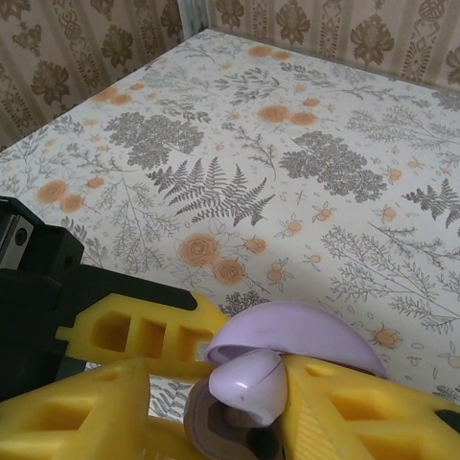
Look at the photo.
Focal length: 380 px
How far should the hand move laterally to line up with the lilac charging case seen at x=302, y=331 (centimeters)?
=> right: 2.2 cm
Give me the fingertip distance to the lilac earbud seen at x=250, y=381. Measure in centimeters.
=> 1.4 cm
